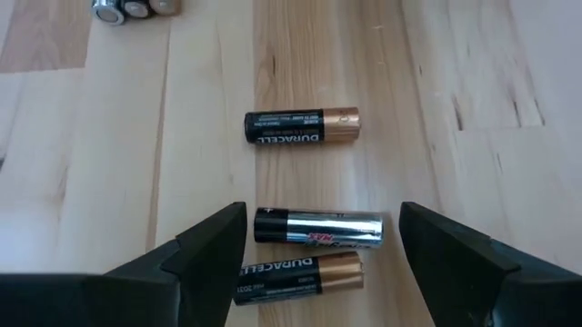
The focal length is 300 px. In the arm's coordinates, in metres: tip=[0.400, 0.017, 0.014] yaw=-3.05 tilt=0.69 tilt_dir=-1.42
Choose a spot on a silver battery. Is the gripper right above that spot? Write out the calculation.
Silver battery: pixel (317, 226)
Going straight down, the gripper lands at: (322, 218)
Offset right in the picture ≈ -0.001 m
Offset up in the picture ≈ -0.004 m
Picture right, in the arm's axes = (cos(yaw), sin(yaw)) = (cos(-3.05), sin(-3.05)) = (-0.996, -0.091)
Picture up, in the arm's axes = (-sin(yaw), cos(yaw)) = (0.091, -0.996)
Move = offset right × picture right + offset up × picture up = -0.001 × (-0.996, -0.091) + (-0.004) × (0.091, -0.996) = (0.001, 0.004) m
Target = tip + move = (0.400, 0.017) + (0.001, 0.004) = (0.401, 0.021) m
Distance to move = √(0.001² + 0.004²) = 0.004 m
Lined up (within 0.02 m)? 0.004 < 0.02, so yes
